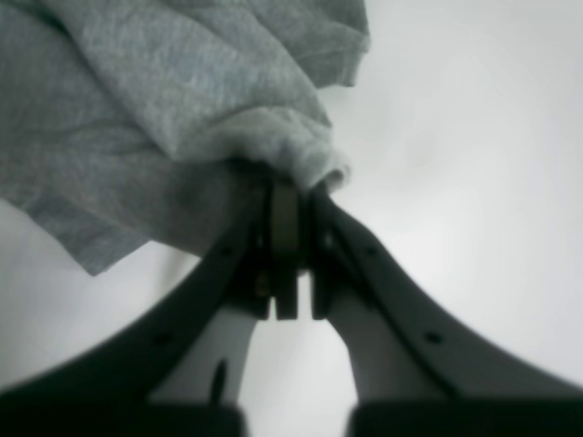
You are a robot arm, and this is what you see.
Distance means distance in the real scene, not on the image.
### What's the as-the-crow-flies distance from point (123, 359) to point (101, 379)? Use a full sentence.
A straight line from point (123, 359) to point (101, 379) would be 0.2 inches long.

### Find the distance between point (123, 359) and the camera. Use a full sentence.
The picture puts point (123, 359) at a depth of 2.1 inches.

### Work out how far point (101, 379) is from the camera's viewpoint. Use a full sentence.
From the viewpoint of this photo, point (101, 379) is 2.0 inches away.

